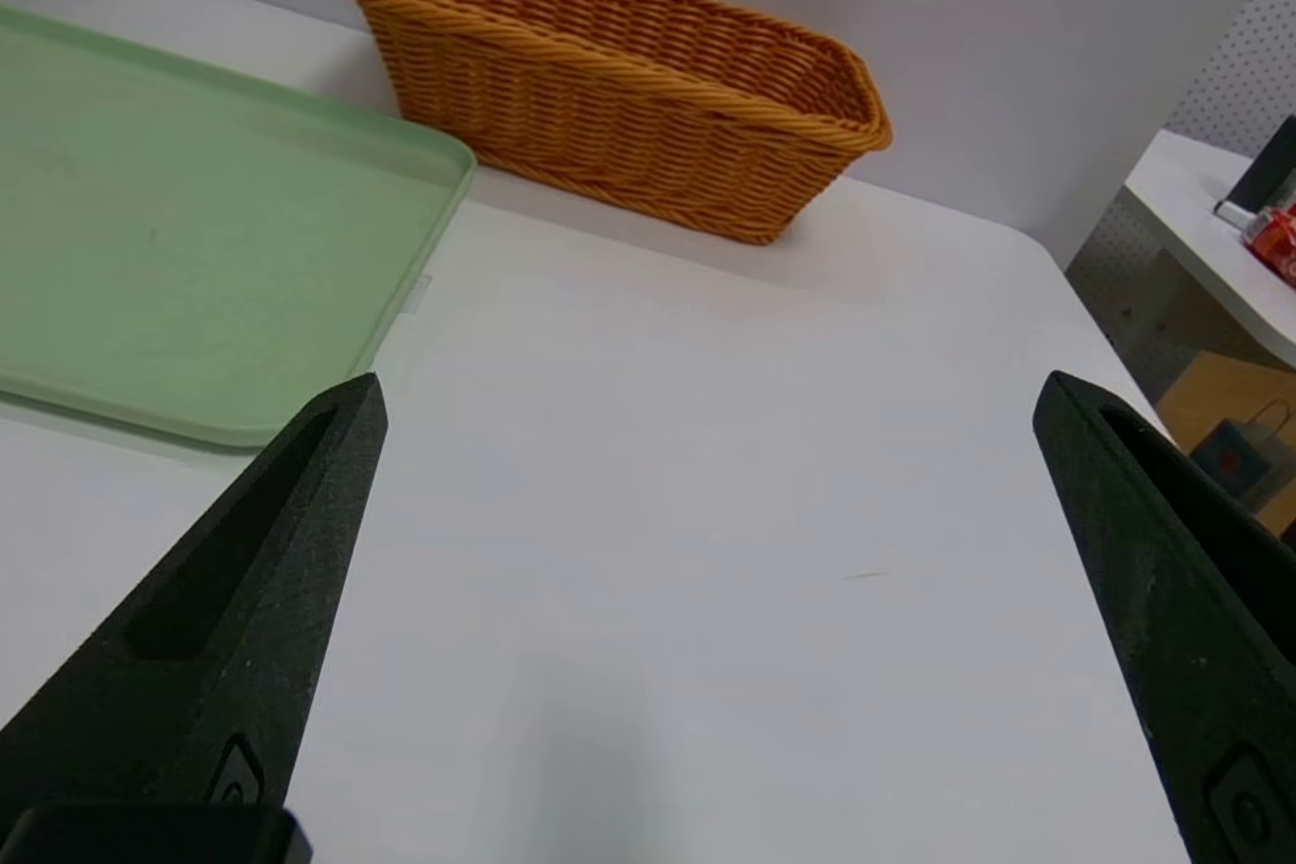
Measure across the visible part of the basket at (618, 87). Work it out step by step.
Actual span ≈ 25.2 cm
Opposite edges: (362, 8), (852, 159)
Span in the image = √((852 - 362)² + (159 - 8)²) = 513 px
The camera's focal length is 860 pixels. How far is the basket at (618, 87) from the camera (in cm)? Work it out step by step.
Distance = focal length · actual span / span in the image = 860 · 25.2 / 513 = 42.2 cm
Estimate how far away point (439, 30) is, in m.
0.408
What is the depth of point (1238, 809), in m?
0.075
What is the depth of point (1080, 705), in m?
0.292
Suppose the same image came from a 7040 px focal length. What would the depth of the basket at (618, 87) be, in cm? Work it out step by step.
Distance = focal length · actual span / span in the image = 7040 · 25.2 / 513 = 345.8 cm
